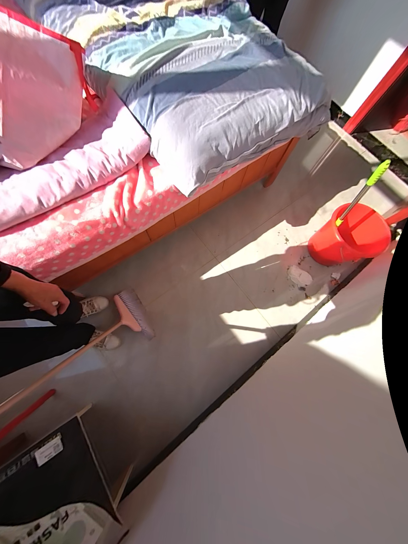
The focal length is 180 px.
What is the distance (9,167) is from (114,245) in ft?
1.20

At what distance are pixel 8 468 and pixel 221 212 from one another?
1275 mm

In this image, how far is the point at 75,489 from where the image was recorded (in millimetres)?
538

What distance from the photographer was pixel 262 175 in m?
1.06

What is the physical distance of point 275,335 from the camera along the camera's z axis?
39.39 inches

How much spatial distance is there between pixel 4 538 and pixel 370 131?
2.69 metres

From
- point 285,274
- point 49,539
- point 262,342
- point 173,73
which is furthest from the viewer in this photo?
point 285,274

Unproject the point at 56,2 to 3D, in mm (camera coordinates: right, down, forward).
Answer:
(-544, -993, 678)

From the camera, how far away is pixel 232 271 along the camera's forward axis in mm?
1081

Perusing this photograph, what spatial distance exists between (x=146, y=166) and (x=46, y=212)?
1.181 ft

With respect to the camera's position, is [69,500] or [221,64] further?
[221,64]

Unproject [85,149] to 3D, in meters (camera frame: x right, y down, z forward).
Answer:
(-0.396, -0.412, 0.616)

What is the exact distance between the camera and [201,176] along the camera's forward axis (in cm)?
63.6

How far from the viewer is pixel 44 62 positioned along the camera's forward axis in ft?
1.69

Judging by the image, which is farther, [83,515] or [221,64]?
[221,64]

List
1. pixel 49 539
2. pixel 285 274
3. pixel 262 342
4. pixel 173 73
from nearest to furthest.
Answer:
pixel 49 539 < pixel 173 73 < pixel 262 342 < pixel 285 274

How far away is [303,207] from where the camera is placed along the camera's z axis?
1245mm

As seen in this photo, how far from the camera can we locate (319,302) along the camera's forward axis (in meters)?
1.07

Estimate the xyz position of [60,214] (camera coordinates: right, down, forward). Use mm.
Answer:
(-452, -182, 579)

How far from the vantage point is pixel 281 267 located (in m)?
1.11

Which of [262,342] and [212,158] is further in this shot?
[262,342]

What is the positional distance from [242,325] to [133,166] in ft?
2.93

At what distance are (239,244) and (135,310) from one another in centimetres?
71.0
